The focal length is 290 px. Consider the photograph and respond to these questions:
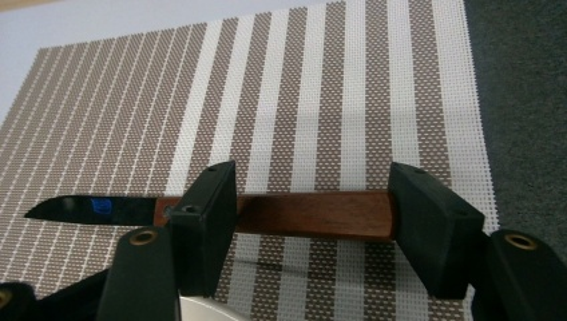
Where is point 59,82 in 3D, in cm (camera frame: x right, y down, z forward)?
(-16.4, -5.7, 21.1)

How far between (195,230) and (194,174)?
8.9cm

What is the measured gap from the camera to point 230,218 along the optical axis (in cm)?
9.1

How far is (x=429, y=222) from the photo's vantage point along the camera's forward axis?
73 millimetres

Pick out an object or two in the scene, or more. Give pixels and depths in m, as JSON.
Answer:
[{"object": "striped placemat", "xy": [268, 100], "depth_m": 0.159}, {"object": "knife", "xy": [314, 213], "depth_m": 0.094}]

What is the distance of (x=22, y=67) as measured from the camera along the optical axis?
0.755 ft

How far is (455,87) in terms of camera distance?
13.5 centimetres

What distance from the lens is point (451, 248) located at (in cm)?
6.6

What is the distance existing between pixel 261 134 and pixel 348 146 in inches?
1.77

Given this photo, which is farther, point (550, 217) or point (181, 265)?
point (550, 217)

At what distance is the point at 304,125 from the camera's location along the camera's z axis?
0.484ft

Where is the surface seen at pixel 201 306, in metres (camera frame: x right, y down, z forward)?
(-0.030, 0.053, 0.105)

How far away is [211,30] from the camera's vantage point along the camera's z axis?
0.191 m

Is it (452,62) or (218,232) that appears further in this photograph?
(452,62)

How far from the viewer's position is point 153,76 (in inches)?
7.41

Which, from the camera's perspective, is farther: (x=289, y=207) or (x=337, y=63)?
(x=337, y=63)

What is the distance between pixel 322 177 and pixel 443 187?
63 mm

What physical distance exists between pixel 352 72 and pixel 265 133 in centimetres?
5.5
